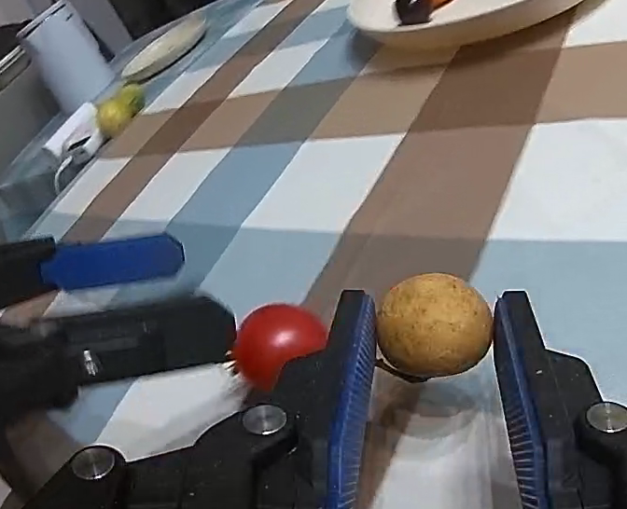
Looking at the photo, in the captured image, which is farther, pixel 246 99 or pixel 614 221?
pixel 246 99

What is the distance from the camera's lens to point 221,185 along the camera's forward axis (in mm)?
325

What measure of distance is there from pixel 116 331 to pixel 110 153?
38.8 cm

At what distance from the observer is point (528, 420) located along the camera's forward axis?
0.081 metres

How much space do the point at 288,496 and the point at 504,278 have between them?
0.409 ft

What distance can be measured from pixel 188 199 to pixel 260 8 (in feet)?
1.159

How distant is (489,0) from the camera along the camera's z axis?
0.323 metres

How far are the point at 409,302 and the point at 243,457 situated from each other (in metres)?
0.058

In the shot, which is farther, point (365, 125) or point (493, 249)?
point (365, 125)

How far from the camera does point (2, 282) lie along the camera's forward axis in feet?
0.638

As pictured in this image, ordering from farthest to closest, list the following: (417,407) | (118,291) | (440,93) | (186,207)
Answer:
1. (186,207)
2. (118,291)
3. (440,93)
4. (417,407)

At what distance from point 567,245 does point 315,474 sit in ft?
0.422

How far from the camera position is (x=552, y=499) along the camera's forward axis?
6.9 centimetres

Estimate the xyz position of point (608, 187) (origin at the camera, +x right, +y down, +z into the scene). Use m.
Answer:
(0.101, -0.021, 0.178)

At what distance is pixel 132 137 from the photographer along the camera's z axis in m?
0.486

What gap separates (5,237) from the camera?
1.264 m

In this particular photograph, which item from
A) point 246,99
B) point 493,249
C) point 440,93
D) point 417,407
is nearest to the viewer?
point 417,407

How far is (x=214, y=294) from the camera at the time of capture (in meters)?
0.256

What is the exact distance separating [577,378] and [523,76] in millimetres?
203

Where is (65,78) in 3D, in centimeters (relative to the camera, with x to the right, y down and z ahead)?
(-55.9, -35.6, 113.3)

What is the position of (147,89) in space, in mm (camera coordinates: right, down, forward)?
(-300, -276, 953)

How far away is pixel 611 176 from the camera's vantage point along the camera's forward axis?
180 mm

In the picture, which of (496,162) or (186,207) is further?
(186,207)
